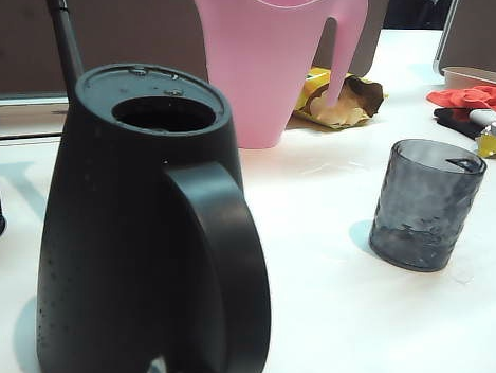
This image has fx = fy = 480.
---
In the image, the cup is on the right.
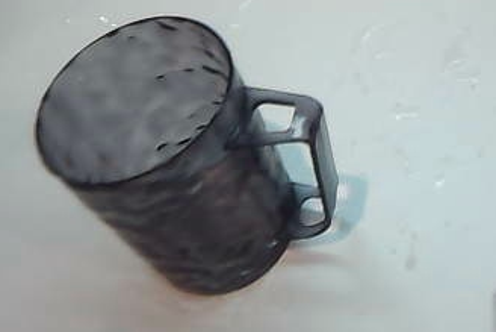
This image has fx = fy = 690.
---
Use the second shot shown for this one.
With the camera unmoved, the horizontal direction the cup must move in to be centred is right.
